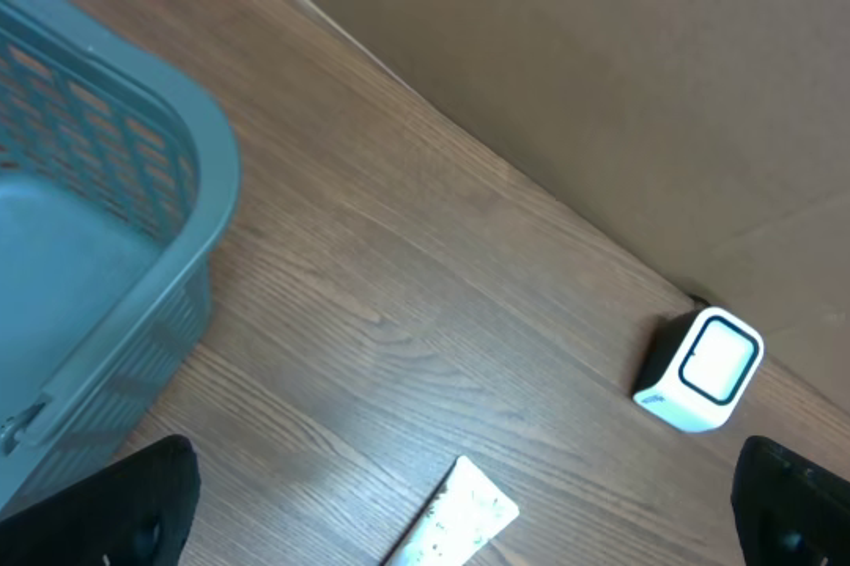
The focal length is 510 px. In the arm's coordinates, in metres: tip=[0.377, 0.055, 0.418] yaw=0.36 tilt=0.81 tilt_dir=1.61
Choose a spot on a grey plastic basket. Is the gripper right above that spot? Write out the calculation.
Grey plastic basket: at (93, 139)
Spot straight below the gripper: (313, 447)
Error right in the picture ~ -0.167 m
Error up in the picture ~ 0.193 m
Picture right, in the arm's axes = (cos(yaw), sin(yaw)) = (cos(0.36), sin(0.36)) = (0.936, 0.352)
Picture up, in the arm's axes = (-sin(yaw), cos(yaw)) = (-0.352, 0.936)
Move = error right * picture right + error up * picture up = -0.167 * (0.936, 0.352) + 0.193 * (-0.352, 0.936) = (-0.224, 0.122) m
New position = tip + move = (0.377, 0.055) + (-0.224, 0.122) = (0.153, 0.177) m
Distance to move = sqrt((-0.224)**2 + 0.122**2) = 0.255 m
Lined up (within 0.02 m)? 0.255 >= 0.02, so no
